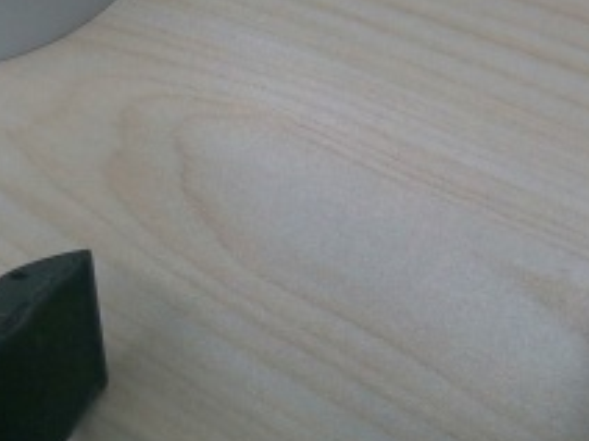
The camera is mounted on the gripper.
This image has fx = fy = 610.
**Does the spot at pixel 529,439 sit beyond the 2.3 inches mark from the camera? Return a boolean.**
True

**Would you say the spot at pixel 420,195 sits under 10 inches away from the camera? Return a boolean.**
True

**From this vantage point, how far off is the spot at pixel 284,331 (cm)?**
10.2 centimetres.

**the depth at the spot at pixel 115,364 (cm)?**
10.1 centimetres.

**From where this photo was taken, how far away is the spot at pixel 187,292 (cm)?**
10.6 centimetres.

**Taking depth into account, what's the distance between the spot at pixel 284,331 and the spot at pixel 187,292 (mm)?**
19 millimetres.

